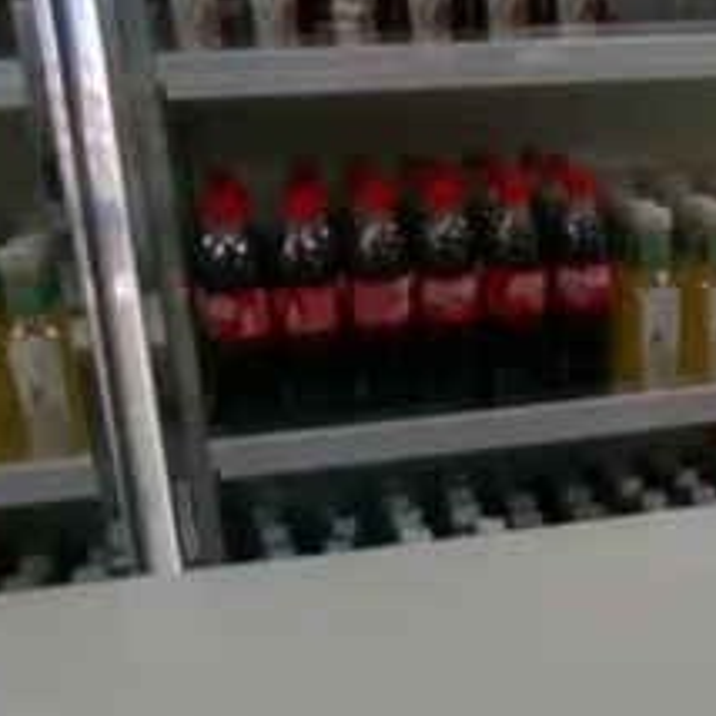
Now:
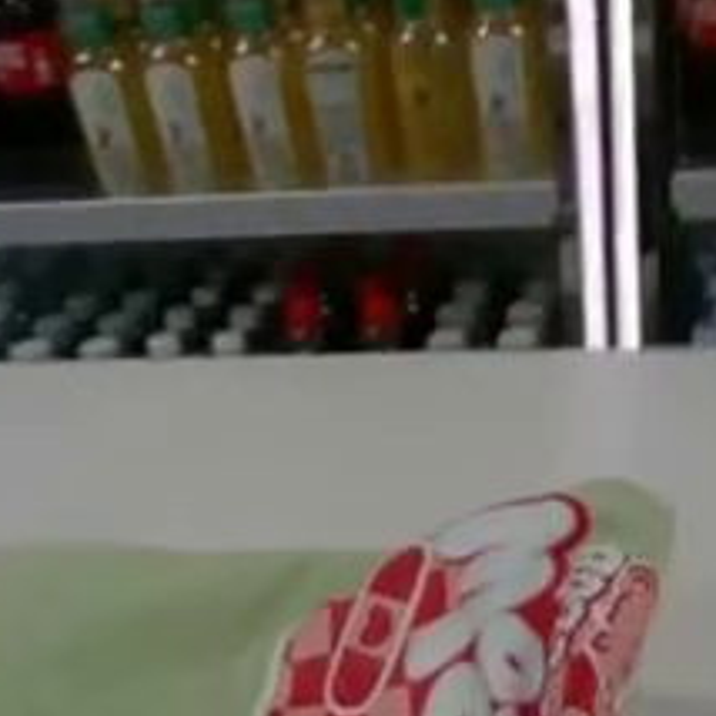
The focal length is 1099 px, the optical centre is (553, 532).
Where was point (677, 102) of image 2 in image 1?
[206, 383]
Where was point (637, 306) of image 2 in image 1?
[183, 557]
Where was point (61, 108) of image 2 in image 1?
out of view
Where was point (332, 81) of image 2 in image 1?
out of view
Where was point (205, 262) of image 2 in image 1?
out of view
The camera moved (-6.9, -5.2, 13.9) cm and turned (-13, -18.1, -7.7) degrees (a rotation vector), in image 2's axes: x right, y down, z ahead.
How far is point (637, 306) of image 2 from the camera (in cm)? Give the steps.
Match in image 1: (183, 557)
Lens distortion: small
With the camera's turn undone = (183, 557) rotated by (13, 18.1, 7.7) degrees = (556, 283)
Disparity in x = 556 − 637 = -81 px
Pixels from centre = 556 − 553 = 3 px
Depth = (focal length × move right − pixels from centre × move ahead) ÷ disparity = (1099 × (-6.9) − 3 × 13.9) ÷ (-81) = (-7583.1 − 41.7) ÷ (-81) = -7624.8 ÷ (-81) = 94.1 cm
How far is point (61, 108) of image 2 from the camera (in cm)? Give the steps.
Match in image 1: out of view, so can't triangulate
Estimated depth ≈ 100.7 cm
